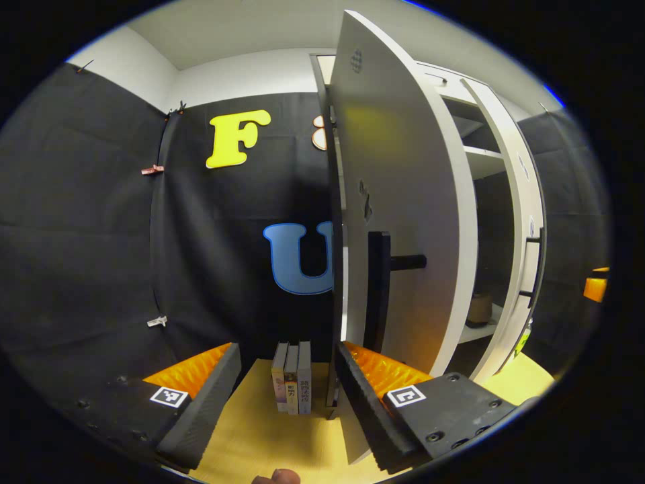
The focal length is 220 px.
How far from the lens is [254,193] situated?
32.47 inches

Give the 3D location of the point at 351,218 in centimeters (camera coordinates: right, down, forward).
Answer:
(4.7, -4.2, 33.5)

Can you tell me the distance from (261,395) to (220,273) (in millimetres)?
582

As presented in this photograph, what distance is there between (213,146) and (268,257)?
625 millimetres

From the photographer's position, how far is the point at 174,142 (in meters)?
0.735

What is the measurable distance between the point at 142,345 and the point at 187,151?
0.976 m

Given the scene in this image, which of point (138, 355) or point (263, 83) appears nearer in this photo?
point (138, 355)

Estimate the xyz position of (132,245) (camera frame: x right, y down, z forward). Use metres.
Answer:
(-0.707, 0.013, 0.571)

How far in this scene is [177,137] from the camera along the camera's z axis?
2.429 ft

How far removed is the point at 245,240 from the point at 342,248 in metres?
0.581

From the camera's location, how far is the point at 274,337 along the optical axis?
86.4 cm

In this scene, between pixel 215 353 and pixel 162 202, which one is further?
pixel 162 202

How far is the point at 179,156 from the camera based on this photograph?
0.744m

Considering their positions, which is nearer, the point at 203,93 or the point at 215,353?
the point at 215,353

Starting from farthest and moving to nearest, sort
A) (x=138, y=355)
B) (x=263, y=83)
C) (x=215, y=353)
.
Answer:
(x=263, y=83) > (x=138, y=355) > (x=215, y=353)

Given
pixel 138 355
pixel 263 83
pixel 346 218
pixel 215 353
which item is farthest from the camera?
pixel 263 83

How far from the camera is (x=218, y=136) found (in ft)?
2.571

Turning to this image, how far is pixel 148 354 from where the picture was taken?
1.735 feet

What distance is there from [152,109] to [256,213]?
2.770 feet

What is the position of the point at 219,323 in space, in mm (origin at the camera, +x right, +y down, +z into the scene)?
(-445, 416, 808)

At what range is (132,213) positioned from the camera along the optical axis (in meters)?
0.576

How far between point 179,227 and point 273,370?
72.2 cm

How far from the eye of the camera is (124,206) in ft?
1.759
